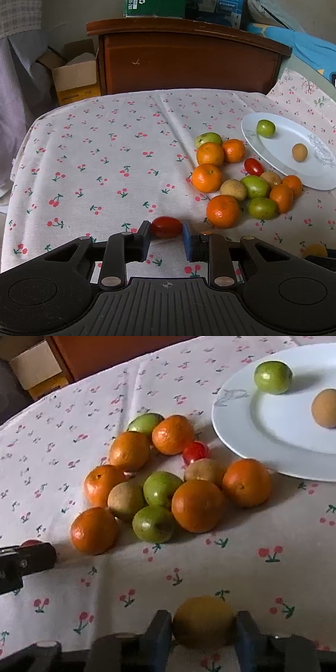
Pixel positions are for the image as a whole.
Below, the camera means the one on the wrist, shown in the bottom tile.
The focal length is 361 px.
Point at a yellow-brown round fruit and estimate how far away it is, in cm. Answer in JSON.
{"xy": [203, 619], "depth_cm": 13.5}
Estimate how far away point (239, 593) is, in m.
0.186
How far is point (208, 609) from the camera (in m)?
0.138
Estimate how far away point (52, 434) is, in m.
0.385
